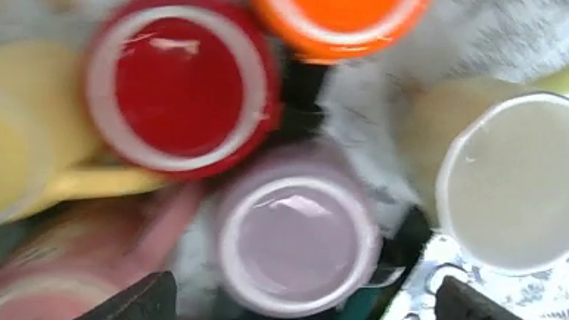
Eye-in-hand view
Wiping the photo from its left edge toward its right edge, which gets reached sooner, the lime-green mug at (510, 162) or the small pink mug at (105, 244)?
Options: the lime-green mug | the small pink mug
the small pink mug
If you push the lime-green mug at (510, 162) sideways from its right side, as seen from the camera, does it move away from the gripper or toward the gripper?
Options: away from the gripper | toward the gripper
toward the gripper
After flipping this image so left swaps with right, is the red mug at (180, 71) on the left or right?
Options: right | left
right
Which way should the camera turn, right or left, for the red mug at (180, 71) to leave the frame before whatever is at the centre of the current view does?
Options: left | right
right
